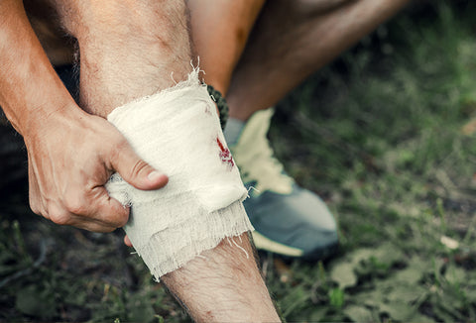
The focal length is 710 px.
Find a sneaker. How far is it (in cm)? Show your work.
Position in the image: (279, 197)
Edge pixels: (233, 120), (314, 259)
Span in the image = √((314 - 233)² + (259 - 120)²) = 161 px
Real span ≈ 19.0 cm
Depth = focal length · real span / span in the image = 710 · 19.0 / 161 = 83.8 cm
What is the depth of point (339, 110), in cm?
112.7
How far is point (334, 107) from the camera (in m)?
1.149
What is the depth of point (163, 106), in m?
0.570
